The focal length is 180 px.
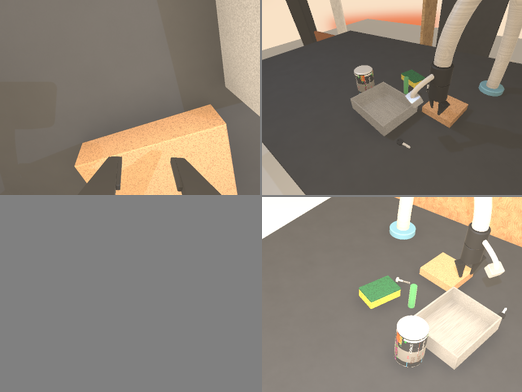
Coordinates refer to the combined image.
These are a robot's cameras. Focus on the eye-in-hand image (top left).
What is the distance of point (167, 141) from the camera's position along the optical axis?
0.396 feet

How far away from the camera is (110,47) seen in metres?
0.118

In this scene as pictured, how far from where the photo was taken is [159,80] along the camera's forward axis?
0.424 ft

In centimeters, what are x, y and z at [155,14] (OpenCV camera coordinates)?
(1.5, -5.1, 10.9)

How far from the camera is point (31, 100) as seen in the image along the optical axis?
137 millimetres

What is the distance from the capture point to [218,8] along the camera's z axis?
0.105 m

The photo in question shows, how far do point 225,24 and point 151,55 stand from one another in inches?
1.85

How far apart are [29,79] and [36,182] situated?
11.7 cm

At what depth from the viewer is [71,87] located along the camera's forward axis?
0.132 meters

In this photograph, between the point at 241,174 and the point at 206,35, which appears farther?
the point at 241,174

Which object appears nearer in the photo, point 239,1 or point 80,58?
point 239,1

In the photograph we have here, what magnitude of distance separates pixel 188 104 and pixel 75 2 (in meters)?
0.105

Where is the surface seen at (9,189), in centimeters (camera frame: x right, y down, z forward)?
(-12.8, 9.7, 18.7)

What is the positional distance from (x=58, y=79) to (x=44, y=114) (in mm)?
34

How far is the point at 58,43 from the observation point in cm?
11.7

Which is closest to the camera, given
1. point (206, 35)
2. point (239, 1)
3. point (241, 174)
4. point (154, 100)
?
point (239, 1)

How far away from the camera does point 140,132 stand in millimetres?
139
